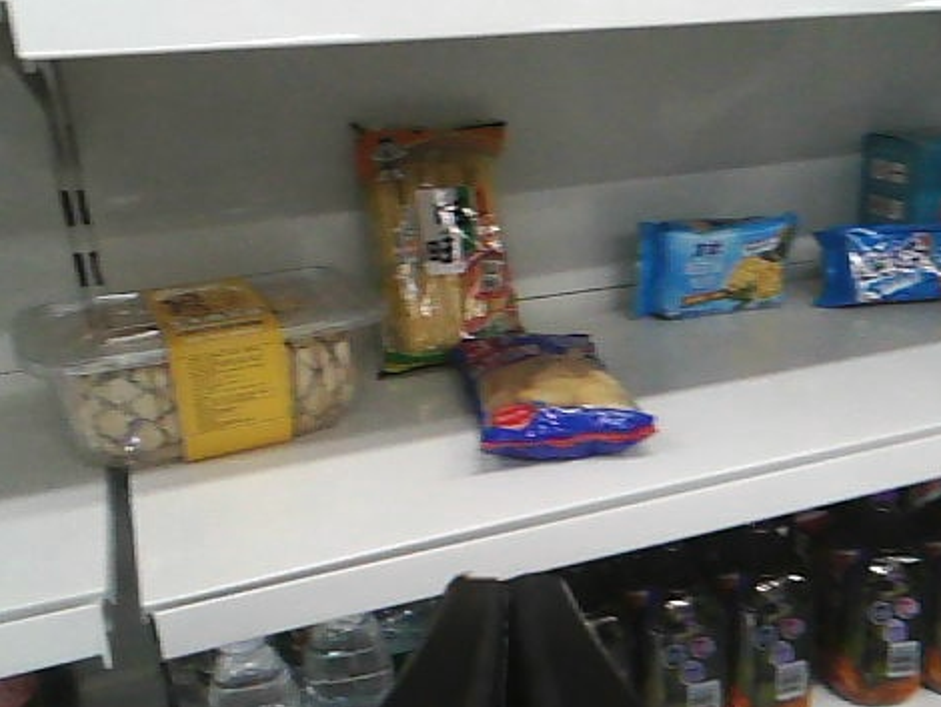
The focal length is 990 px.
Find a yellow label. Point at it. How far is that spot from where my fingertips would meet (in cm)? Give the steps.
Where the fingertips would meet: pixel (512, 645), depth: about 12.0 cm
Yellow label: pixel (231, 367), depth: about 65.7 cm
Forward = object depth - fingertip depth = 65.7 - 12.0 = 53.7 cm
Right of the fingertips: about -18.7 cm
Down from the fingertips: about -5.1 cm
Total distance = sqrt(forward^2 + right^2 + down^2) = sqrt(53.7^2 + (-18.7)^2 + (-5.1)^2) = 57.1 cm
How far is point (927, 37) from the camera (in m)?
1.024
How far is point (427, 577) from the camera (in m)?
0.579
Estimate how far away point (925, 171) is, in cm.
97.1
